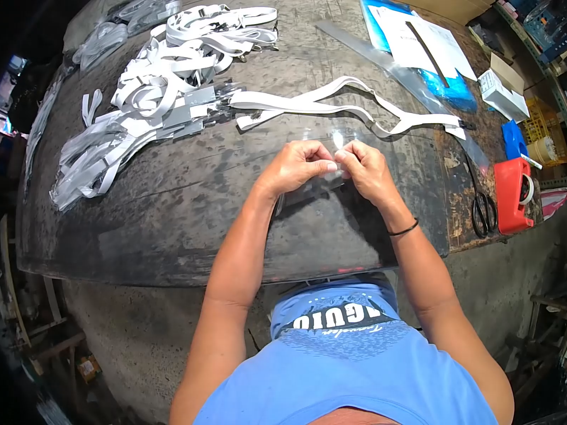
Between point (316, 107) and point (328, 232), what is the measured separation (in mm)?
263

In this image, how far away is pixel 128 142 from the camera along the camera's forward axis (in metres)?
0.384

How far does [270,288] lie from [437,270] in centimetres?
39.6

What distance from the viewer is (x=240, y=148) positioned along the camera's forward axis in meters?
0.425

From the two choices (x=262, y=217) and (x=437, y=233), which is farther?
(x=437, y=233)

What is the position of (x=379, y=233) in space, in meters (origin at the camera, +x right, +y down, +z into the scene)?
(0.190, 0.042, 0.401)

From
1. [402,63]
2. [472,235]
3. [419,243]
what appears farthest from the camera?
[402,63]

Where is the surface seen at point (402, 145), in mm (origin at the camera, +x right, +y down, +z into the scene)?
(261, -150, 414)

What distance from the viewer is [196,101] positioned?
410mm

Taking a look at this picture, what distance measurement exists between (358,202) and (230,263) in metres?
0.266

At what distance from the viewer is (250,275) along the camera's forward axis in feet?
1.118

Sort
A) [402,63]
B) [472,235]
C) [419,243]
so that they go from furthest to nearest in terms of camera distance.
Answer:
[402,63] > [472,235] > [419,243]

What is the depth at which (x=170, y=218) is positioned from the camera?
0.417 m

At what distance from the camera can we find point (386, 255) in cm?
39.3

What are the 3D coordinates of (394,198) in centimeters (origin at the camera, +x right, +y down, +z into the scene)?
(16.8, -2.2, 30.1)

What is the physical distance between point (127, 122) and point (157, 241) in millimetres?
280

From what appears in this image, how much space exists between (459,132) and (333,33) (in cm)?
44.2

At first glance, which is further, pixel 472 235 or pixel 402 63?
pixel 402 63

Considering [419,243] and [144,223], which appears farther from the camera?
[144,223]

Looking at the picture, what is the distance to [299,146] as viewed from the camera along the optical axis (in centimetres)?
33.3

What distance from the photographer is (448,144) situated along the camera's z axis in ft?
1.342

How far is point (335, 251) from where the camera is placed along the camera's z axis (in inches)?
15.62

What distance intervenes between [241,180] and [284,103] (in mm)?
188
